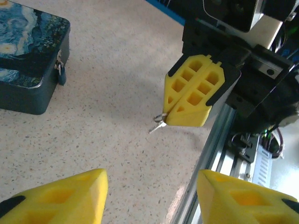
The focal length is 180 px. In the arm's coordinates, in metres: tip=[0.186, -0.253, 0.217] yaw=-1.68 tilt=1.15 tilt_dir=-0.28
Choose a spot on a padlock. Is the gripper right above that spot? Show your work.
Padlock: pixel (61, 74)
Spot straight below the gripper: (99, 220)
Error right in the image ≈ -0.109 m
Error up in the image ≈ 0.218 m
Image right, in the arm's axes = (cos(yaw), sin(yaw)) = (cos(-1.68), sin(-1.68)) = (-0.109, -0.994)
Image up, in the arm's axes = (-sin(yaw), cos(yaw)) = (0.994, -0.109)
Move = error right · image right + error up · image up = -0.109 · (-0.109, -0.994) + 0.218 · (0.994, -0.109) = (0.229, 0.085) m
New position = tip + move = (0.186, -0.253) + (0.229, 0.085) = (0.415, -0.168) m
Distance to move = √(0.229² + 0.085²) = 0.244 m
Lined up (within 0.02 m)? 0.244 ≥ 0.02, so no
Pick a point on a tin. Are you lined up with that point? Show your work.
Tin: pixel (24, 51)
Spot straight below the gripper: (99, 220)
Error right in the image ≈ -0.156 m
Error up in the image ≈ 0.200 m
Image right, in the arm's axes = (cos(yaw), sin(yaw)) = (cos(-1.68), sin(-1.68)) = (-0.109, -0.994)
Image up, in the arm's axes = (-sin(yaw), cos(yaw)) = (0.994, -0.109)
Move = error right · image right + error up · image up = -0.156 · (-0.109, -0.994) + 0.200 · (0.994, -0.109) = (0.216, 0.133) m
New position = tip + move = (0.186, -0.253) + (0.216, 0.133) = (0.402, -0.120) m
Distance to move = √(0.216² + 0.133²) = 0.254 m
Lined up (within 0.02 m)? 0.254 ≥ 0.02, so no
